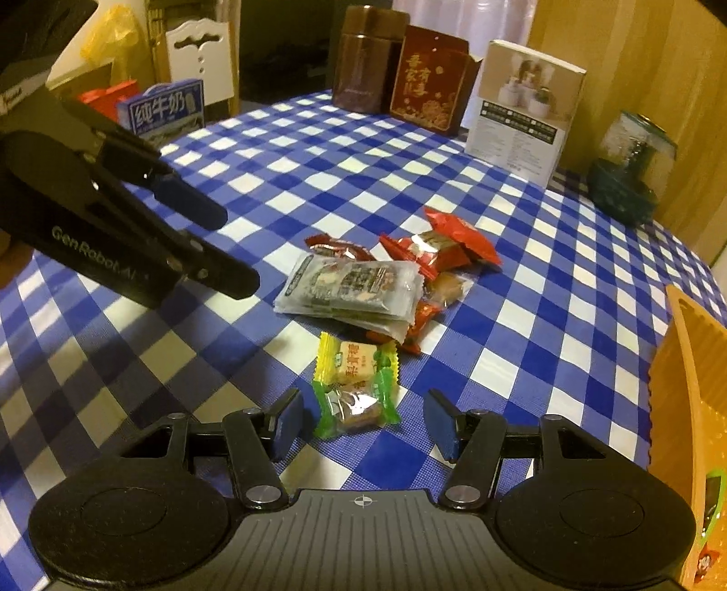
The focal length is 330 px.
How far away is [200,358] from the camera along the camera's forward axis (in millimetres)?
180

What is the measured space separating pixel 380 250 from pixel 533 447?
0.21m

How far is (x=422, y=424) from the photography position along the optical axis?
0.557 feet

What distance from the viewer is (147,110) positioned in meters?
0.59

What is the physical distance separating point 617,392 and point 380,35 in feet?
1.86

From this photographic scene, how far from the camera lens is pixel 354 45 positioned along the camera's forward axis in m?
0.42

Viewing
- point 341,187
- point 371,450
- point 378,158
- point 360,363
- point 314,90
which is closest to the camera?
point 371,450

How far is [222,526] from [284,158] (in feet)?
1.24

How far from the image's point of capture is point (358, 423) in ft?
0.53

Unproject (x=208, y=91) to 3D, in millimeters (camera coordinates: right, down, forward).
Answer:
(-633, -929, 1100)

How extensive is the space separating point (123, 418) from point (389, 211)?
10.61 inches

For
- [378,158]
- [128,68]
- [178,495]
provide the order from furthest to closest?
[128,68] > [378,158] > [178,495]

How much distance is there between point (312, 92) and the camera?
71.2 centimetres

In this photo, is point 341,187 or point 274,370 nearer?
point 274,370

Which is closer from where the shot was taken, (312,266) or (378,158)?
(312,266)

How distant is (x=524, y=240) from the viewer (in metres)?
0.30

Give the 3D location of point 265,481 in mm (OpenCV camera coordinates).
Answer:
(-19, 34, 60)

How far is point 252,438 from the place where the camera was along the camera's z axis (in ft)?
0.25

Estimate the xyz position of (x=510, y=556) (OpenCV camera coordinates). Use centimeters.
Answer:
(2.4, 3.9, 4.0)

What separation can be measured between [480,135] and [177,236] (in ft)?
1.46

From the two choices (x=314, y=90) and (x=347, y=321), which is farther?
(x=314, y=90)

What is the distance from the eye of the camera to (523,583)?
0.03 m
